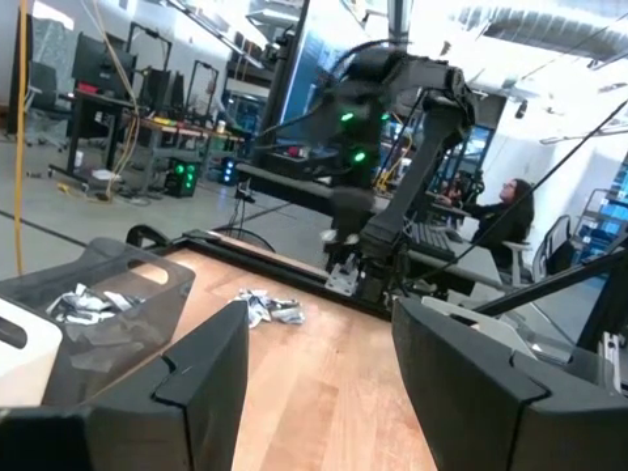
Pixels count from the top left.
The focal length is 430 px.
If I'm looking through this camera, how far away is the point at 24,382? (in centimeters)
Around 25.9 centimeters.
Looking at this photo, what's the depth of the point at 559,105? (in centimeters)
Around 476.9 centimeters.
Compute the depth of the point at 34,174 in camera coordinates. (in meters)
Around 4.109 meters.
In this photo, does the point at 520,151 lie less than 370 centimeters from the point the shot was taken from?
No.
